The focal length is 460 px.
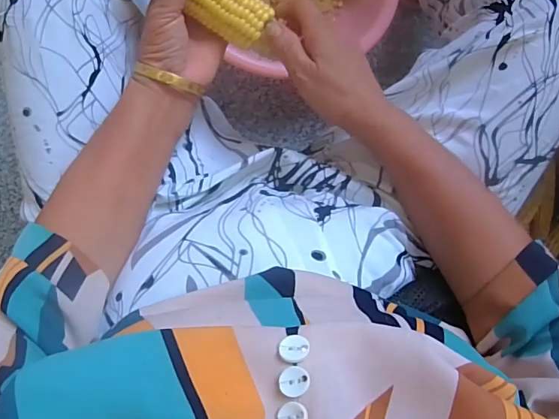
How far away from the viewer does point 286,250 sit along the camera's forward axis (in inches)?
11.37

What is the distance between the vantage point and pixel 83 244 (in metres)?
0.28

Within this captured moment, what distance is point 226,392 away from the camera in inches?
6.89

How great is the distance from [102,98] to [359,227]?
21.3 centimetres

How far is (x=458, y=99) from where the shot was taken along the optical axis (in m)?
0.36

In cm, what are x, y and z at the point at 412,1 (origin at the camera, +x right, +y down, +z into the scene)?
(23.1, -33.8, 68.9)

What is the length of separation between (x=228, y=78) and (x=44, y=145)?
0.45m

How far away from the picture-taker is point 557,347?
10.14 inches

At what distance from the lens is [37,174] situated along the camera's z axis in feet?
1.04

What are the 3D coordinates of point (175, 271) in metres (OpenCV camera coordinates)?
(-0.065, 0.039, 0.286)

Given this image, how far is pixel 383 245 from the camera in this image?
1.047 feet

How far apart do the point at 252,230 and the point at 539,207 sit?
0.61 meters

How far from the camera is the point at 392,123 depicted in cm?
32.8

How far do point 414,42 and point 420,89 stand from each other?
406 millimetres

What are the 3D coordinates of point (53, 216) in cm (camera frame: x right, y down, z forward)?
(-15.2, 0.4, 28.8)

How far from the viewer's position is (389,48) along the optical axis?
729 millimetres
